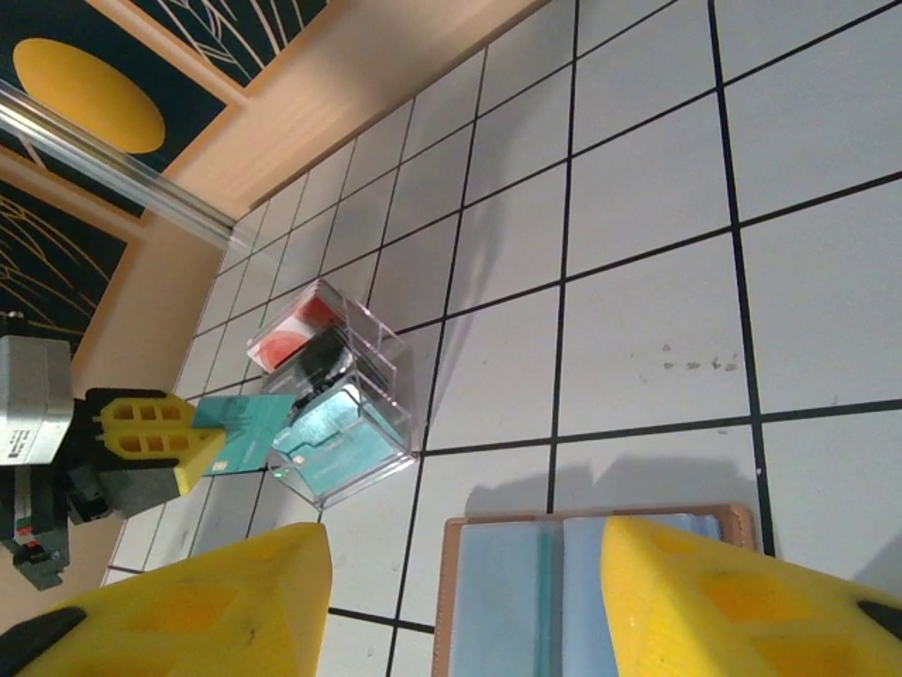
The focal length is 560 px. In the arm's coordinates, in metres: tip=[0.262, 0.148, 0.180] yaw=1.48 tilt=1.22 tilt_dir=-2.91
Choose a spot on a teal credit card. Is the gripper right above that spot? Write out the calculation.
Teal credit card: at (251, 419)
Where the gripper would land: (781, 652)
Offset right in the picture ≈ -0.214 m
Offset up in the picture ≈ 0.130 m
Picture right, in the arm's axes = (cos(yaw), sin(yaw)) = (cos(1.48), sin(1.48)) = (0.091, 0.996)
Picture up, in the arm's axes = (-sin(yaw), cos(yaw)) = (-0.996, 0.091)
Move = offset right × picture right + offset up × picture up = -0.214 × (0.091, 0.996) + 0.130 × (-0.996, 0.091) = (-0.149, -0.201) m
Target = tip + move = (0.262, 0.148) + (-0.149, -0.201) = (0.113, -0.053) m
Distance to move = √((-0.149)² + (-0.201)²) = 0.250 m
Lined up (within 0.02 m)? 0.250 ≥ 0.02, so no
